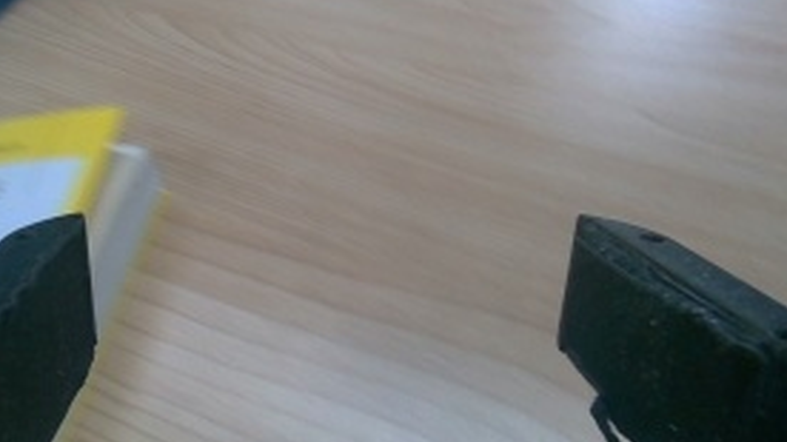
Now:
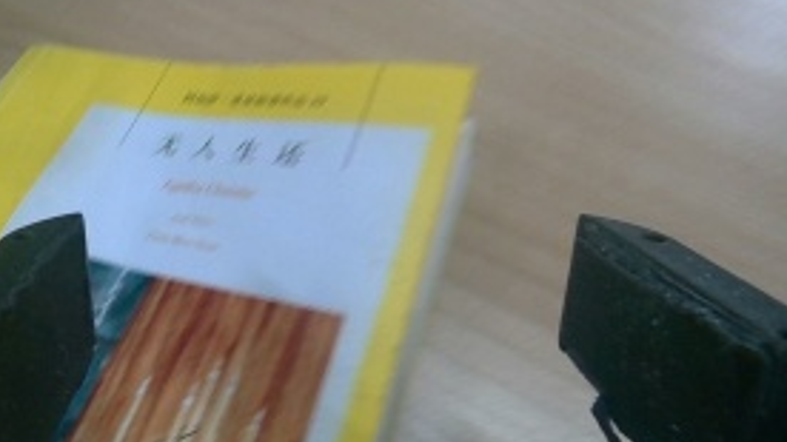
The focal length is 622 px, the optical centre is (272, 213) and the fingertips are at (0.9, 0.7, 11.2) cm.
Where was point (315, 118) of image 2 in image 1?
[18, 160]
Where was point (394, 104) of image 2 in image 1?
[66, 141]
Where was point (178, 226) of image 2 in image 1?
out of view
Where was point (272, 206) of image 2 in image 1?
out of view
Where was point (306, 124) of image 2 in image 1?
[11, 165]
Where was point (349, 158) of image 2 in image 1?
[36, 187]
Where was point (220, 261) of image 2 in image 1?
out of view
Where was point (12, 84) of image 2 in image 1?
out of view
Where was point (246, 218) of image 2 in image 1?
out of view
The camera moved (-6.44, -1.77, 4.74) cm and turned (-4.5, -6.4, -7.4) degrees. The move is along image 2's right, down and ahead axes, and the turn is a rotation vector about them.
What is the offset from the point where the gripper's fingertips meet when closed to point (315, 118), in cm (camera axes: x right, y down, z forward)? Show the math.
In image 1: (18, 160)
Lens distortion: small
Corrected for the turn = (18, 160) rotated by (4.5, 6.4, 7.4) degrees = (105, 86)
Parallax in x = 105 − 315 = -210 px
Pixels from centre = 105 − 272 = -167 px
Depth = (focal length × move right − pixels from centre × move ahead) / parallax = (622 × (-6.44) − (-167) × 4.74) / (-210) = (-4005.68 − (-791.58)) / (-210) = -3214.1 / (-210) = 15.3 cm
Right of the camera = (x − centre x) × depth / focal length = (315 − 272) × 15.3 / 622 = 1.1 cm
Down from the camera = (y − centre y) × depth / focal length = (118 − 213) × 15.3 / 622 = -2.3 cm
Offset = (right, down, depth) − fingertips = (1.1, -2.3, 15.3) − (0.9, 0.7, 11.2) = (0.2, -3.0, 4.1) cm
Between the fingers? no
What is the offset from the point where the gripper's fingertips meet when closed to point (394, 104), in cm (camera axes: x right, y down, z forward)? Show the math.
In image 1: (66, 141)
Lens distortion: small
Corrected for the turn = (66, 141) rotated by (4.5, 6.4, 7.4) degrees = (152, 73)
Parallax in x = 152 − 394 = -242 px
Pixels from centre = 152 − 272 = -120 px
Depth = (focal length × move right − pixels from centre × move ahead) / parallax = (622 × (-6.44) − (-120) × 4.74) / (-242) = (-4005.68 − (-568.8)) / (-242) = -3436.88 / (-242) = 14.2 cm
Right of the camera = (x − centre x) × depth / focal length = (394 − 272) × 14.2 / 622 = 2.8 cm
Down from the camera = (y − centre y) × depth / focal length = (104 − 213) × 14.2 / 622 = -2.5 cm
Offset = (right, down, depth) − fingertips = (2.8, -2.5, 14.2) − (0.9, 0.7, 11.2) = (1.9, -3.2, 3.0) cm
Between the fingers? no
